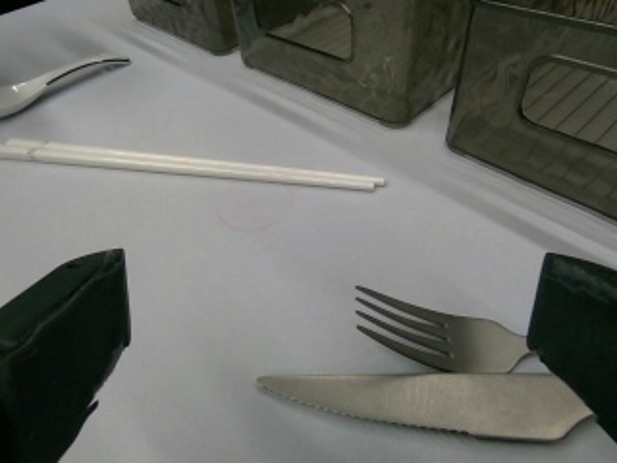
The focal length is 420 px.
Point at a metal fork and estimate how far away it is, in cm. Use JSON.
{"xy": [465, 344], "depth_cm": 15.2}
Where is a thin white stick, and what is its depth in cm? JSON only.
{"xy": [43, 155], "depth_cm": 27.0}
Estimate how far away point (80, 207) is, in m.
0.23
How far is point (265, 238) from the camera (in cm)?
20.1
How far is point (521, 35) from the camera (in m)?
0.17
